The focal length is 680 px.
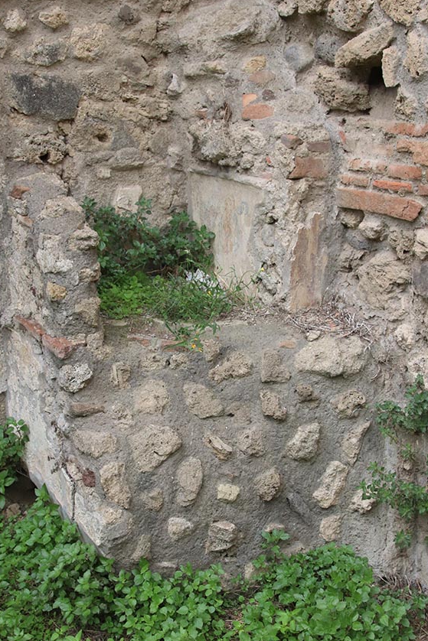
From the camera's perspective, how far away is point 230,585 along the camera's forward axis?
2.88 metres

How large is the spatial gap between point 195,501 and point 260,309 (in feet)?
3.52

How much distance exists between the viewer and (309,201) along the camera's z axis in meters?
3.29

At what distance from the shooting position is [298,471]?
3.03m

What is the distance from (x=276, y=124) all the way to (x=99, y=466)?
1.83 metres

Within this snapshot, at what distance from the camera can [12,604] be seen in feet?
9.06

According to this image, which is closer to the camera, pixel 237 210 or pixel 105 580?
pixel 105 580

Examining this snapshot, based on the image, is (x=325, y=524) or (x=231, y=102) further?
(x=231, y=102)

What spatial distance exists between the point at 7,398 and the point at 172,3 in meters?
2.32

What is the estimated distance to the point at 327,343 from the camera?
3.09m

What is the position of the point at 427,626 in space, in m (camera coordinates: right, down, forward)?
(0.91, 1.30, 2.85)

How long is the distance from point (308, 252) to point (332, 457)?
100 cm

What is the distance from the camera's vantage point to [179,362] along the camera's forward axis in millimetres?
3020

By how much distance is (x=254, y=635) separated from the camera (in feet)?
8.32

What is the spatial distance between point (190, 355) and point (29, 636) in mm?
1312

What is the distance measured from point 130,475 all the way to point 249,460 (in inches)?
21.0

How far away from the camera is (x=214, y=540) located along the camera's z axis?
2873 millimetres

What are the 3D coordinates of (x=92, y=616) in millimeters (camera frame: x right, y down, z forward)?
(-500, 1219, 2756)

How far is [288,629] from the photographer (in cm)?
257

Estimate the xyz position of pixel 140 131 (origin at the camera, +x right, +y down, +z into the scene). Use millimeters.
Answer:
(-409, -1050, 3809)

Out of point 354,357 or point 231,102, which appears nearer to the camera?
point 354,357
